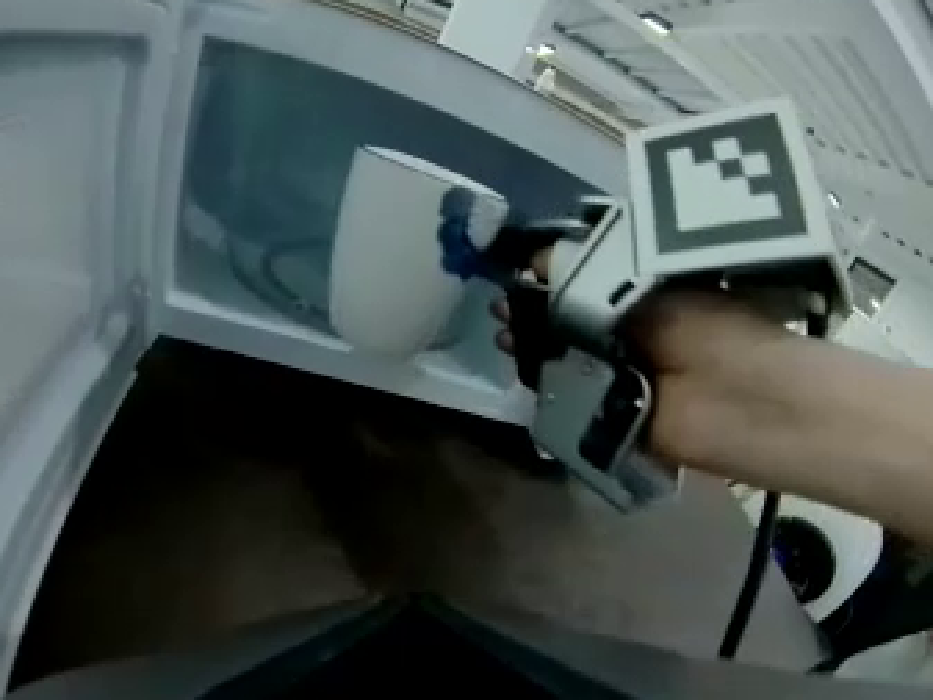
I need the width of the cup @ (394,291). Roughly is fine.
7 cm

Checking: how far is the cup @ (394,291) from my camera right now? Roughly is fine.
21 cm

